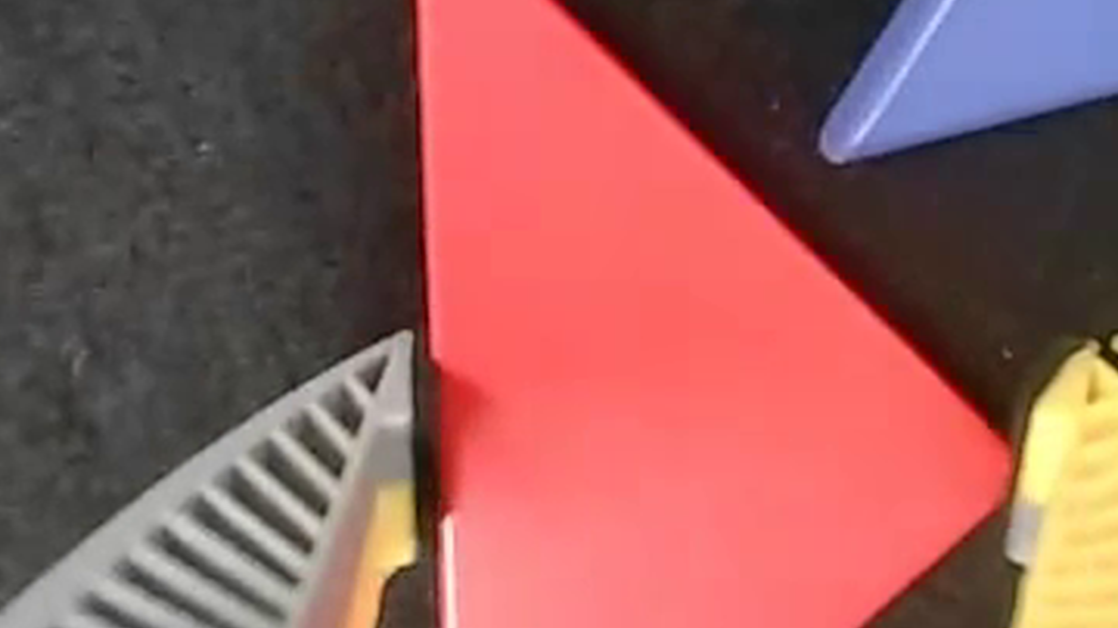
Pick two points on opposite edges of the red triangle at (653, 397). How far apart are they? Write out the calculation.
Real span ≈ 4.0 cm
Edge pixels: (435, 407), (950, 385)
Apparent span = sqrt((950 - 435)^2 + (407 - 385)^2) = 515 px
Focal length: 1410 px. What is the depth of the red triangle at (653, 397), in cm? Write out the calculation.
Depth = focal length * real span / apparent span = 1410 * 4.0 / 515 = 11.0 cm
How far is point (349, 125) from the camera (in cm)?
10.5
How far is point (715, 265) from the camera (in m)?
0.107
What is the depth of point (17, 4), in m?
0.103
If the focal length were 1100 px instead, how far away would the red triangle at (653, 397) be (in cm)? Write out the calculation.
Depth = focal length * real span / apparent span = 1100 * 4.0 / 515 = 8.5 cm
